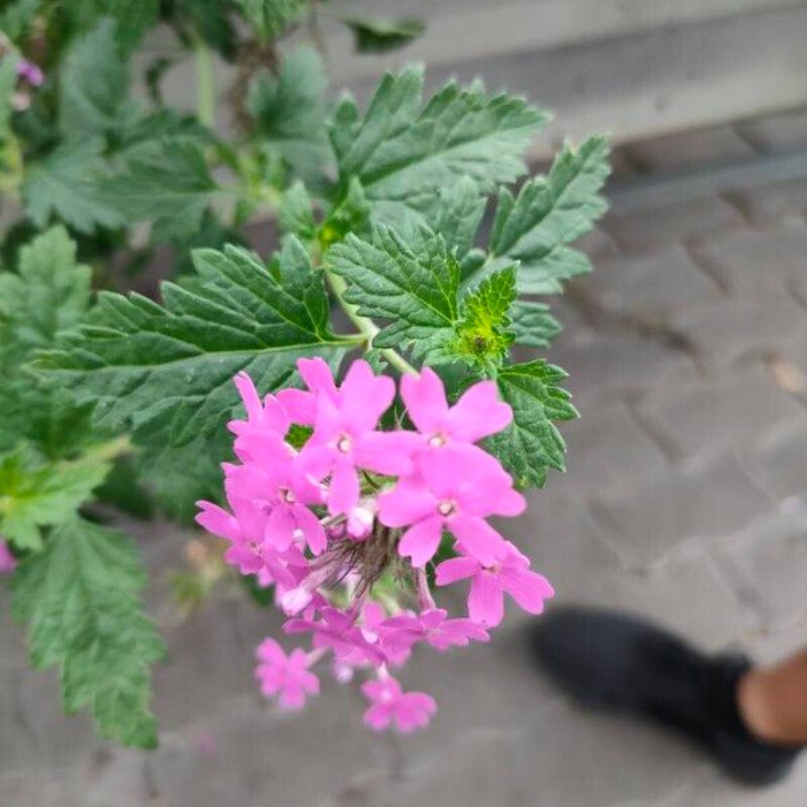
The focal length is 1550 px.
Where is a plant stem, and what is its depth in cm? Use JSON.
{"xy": [365, 324], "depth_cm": 28.8}
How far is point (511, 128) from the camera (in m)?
0.316
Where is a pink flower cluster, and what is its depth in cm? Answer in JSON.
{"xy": [369, 526], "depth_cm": 24.2}
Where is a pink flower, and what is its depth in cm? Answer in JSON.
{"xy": [354, 436], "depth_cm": 23.2}
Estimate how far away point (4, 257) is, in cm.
41.4
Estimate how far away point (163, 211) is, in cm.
35.1
